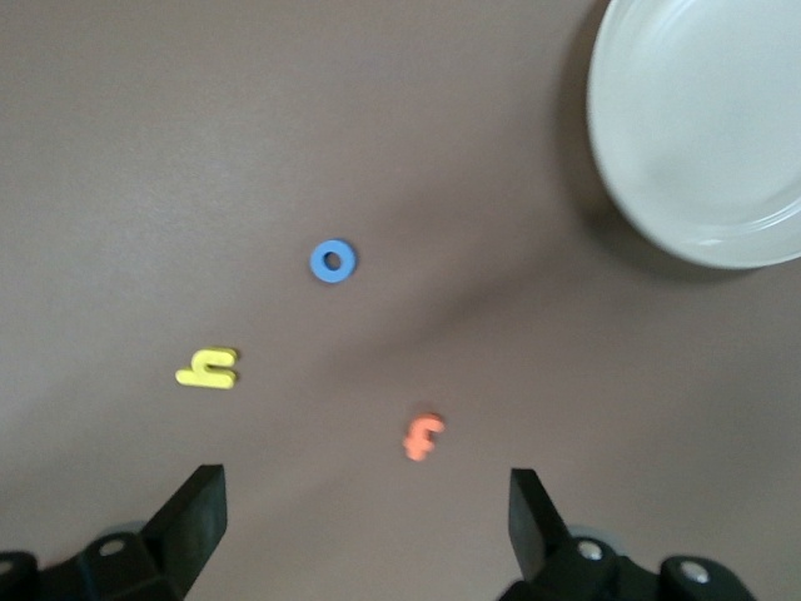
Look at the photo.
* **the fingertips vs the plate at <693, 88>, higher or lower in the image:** lower
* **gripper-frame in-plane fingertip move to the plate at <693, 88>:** right by 17.8 centimetres / up by 16.8 centimetres
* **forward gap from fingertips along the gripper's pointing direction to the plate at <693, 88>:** 12.8 centimetres
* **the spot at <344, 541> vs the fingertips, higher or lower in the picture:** lower
